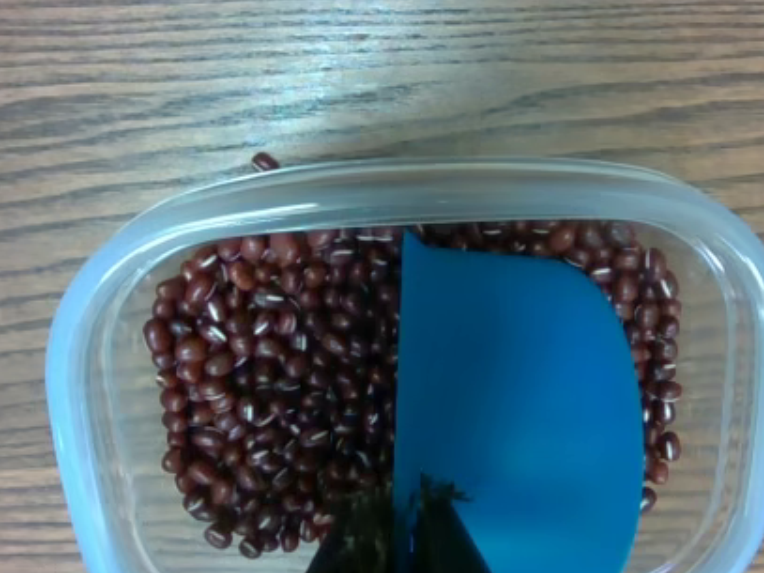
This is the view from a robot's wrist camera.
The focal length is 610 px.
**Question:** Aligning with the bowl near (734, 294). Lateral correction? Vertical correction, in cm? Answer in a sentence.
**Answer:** Along its own axes, the gripper should go toward the bowl near (734, 294) by 7.0 cm right and 1.7 cm up.

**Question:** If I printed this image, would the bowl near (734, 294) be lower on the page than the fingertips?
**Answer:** No.

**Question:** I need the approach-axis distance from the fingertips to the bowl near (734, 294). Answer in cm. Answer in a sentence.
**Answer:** For the fingertips to be even with the bowl near (734, 294), the arm must advance 5.0 cm.

